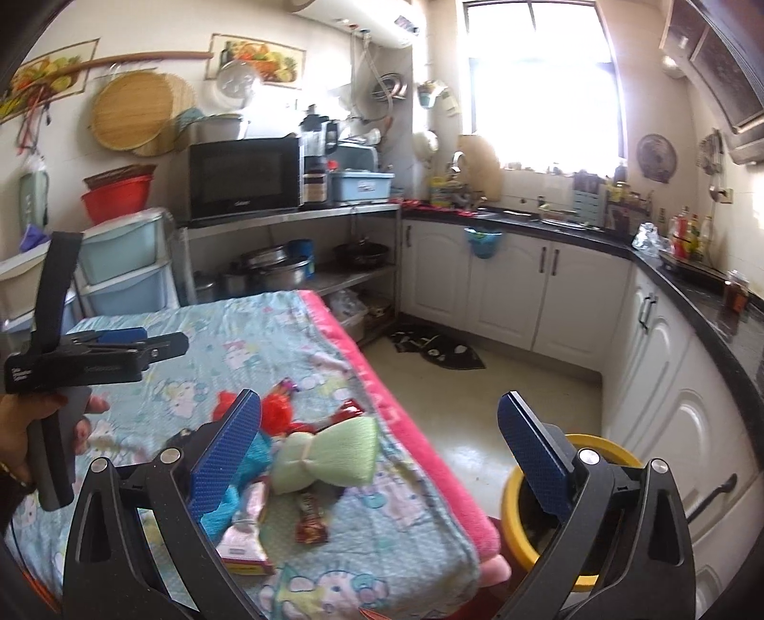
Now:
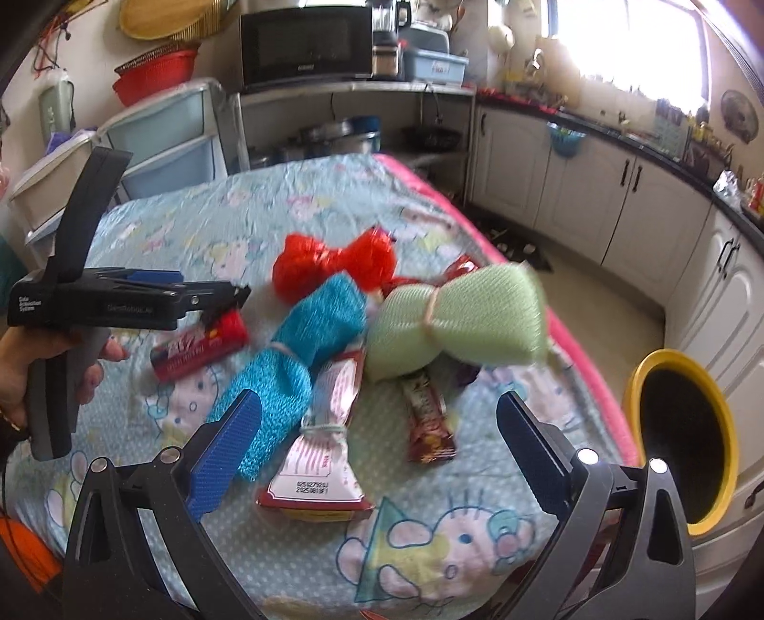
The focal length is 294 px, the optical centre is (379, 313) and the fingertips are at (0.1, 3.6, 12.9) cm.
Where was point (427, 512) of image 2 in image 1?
[311, 572]
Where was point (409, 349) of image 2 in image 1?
[293, 477]
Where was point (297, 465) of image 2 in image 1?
[229, 540]
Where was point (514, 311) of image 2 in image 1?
[355, 453]
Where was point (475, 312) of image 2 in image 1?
[331, 454]
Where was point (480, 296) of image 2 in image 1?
[336, 443]
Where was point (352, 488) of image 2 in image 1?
[259, 553]
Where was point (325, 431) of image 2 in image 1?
[245, 523]
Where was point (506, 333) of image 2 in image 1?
[348, 468]
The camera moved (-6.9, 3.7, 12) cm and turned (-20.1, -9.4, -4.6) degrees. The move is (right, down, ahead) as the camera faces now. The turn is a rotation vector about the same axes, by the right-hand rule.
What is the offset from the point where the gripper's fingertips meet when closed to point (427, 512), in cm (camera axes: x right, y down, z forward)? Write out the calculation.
In image 1: (311, 572)
Lens distortion: too large to triangulate
Depth by eye: about 14.1 cm
Right of the camera: about 2.8 cm
Down from the camera: about 11.7 cm
From the fingertips = (right, down, depth) - fingertips = (2.8, 11.7, 14.1) - (0.1, 3.6, 12.9) = (2.7, 8.1, 1.2) cm
Between the fingers? no
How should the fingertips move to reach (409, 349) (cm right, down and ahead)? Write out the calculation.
In image 1: (293, 477)
Lens distortion: too large to triangulate
Depth by eye: about 19.0 cm
Right of the camera = (x - centre x) * depth / focal length = (409 - 379) * 19.0 / 294 = 1.9 cm
Down from the camera = (y - centre y) * depth / focal length = (349 - 313) * 19.0 / 294 = 2.3 cm
From the fingertips = (right, down, depth) - fingertips = (1.9, 2.3, 19.0) - (0.1, 3.6, 12.9) = (1.8, -1.3, 6.1) cm
Between the fingers? no
